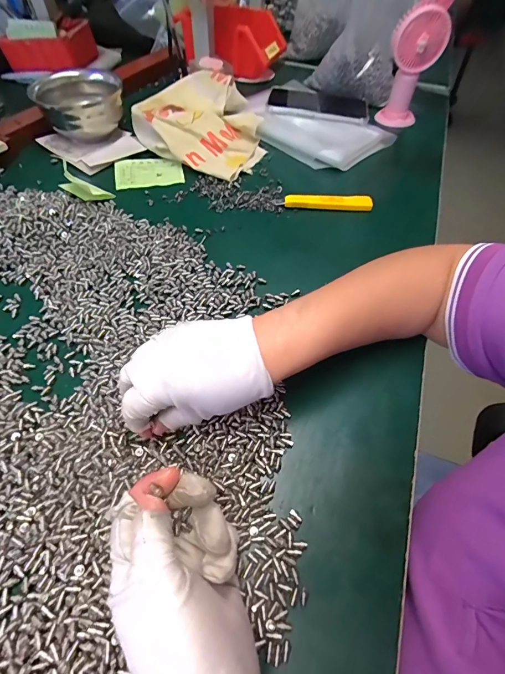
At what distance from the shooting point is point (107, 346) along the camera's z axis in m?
0.332

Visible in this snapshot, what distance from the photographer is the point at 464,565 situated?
228 millimetres

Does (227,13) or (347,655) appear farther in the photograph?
(227,13)

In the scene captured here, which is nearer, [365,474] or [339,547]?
[339,547]

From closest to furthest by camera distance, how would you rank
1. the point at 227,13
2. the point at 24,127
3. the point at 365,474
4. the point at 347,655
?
the point at 347,655, the point at 365,474, the point at 24,127, the point at 227,13

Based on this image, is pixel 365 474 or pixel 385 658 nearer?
pixel 385 658

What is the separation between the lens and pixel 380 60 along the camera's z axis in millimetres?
614

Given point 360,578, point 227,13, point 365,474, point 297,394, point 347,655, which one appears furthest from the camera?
point 227,13

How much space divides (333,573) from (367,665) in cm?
4.8

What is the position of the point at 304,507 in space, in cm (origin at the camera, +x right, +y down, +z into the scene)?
(3.9, 12.9, 26.2)

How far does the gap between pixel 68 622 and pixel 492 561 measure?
10.43 inches

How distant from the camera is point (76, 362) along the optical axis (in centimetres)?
32.5

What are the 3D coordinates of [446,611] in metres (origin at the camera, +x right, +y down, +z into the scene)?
(0.123, 0.175, 0.221)

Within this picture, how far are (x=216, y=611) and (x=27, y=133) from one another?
2.165 feet

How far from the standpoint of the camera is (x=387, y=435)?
292mm

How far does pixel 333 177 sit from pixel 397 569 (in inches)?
18.73

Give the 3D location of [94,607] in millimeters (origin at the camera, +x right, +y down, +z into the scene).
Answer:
(-98, 168, 216)

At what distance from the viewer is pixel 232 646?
17.1 centimetres

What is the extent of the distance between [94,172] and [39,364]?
12.37 inches

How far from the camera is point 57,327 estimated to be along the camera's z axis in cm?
34.6

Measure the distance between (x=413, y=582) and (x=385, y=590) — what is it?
3.7 centimetres

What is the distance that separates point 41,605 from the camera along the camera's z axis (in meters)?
0.222

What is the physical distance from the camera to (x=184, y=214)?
1.481 feet
